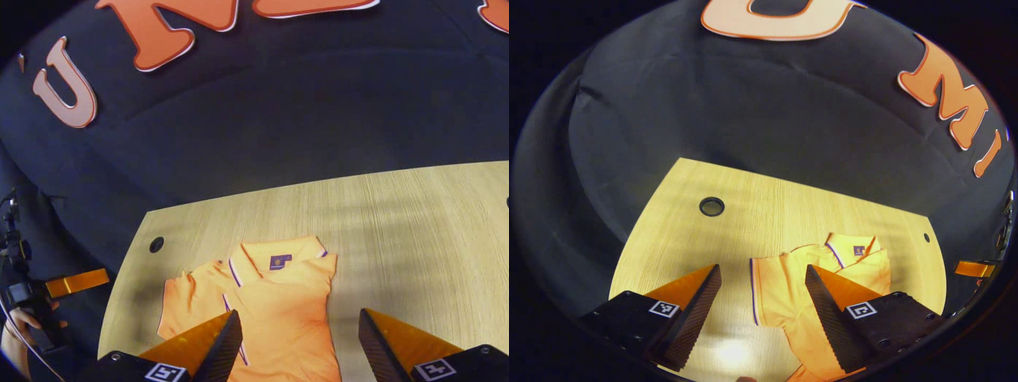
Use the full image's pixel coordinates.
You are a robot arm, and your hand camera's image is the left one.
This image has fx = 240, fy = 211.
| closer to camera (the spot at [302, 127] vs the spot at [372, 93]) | the spot at [372, 93] |
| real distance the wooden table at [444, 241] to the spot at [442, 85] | 0.289 meters |
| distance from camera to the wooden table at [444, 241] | 0.273 meters |
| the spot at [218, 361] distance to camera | 0.085 meters |
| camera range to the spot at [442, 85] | 0.235 meters |
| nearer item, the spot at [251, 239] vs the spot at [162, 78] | the spot at [162, 78] |
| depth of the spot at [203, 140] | 0.454 meters |
